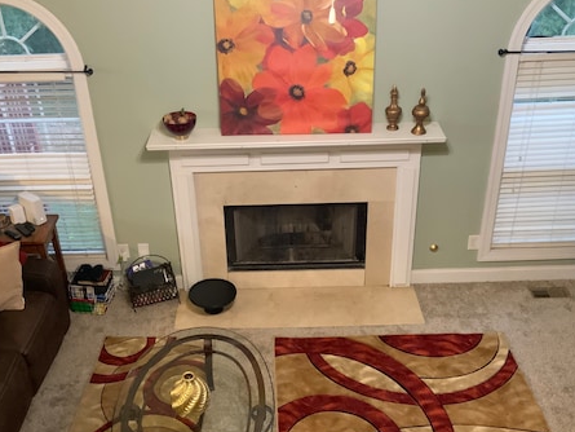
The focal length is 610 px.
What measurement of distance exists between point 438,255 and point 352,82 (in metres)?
1.44

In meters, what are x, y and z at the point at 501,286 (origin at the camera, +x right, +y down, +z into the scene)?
(1.54, 0.51, 4.42)

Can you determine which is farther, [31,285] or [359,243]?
[359,243]

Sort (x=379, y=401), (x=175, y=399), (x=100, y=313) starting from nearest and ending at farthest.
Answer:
(x=175, y=399)
(x=379, y=401)
(x=100, y=313)

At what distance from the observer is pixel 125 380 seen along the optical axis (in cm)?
303

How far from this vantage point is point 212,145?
377 centimetres

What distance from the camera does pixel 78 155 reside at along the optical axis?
13.3 feet

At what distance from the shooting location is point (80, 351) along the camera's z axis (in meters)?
3.79

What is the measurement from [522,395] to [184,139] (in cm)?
249

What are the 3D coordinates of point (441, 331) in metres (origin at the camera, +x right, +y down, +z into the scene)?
(1.00, 0.75, 3.97)

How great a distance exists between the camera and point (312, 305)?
422 cm

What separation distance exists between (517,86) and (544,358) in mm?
1688

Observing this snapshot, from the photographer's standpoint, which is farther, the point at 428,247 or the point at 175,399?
the point at 428,247

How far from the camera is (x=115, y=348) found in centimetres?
383

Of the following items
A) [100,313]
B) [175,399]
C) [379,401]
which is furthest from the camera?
[100,313]

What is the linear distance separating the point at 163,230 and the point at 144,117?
82 centimetres

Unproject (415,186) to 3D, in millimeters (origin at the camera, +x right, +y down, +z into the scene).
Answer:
(851, -192, 4104)

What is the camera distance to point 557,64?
3851 mm

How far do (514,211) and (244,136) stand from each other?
1961 millimetres

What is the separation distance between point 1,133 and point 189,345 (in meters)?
1.98

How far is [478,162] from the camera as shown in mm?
4092

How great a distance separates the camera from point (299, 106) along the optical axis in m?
3.84
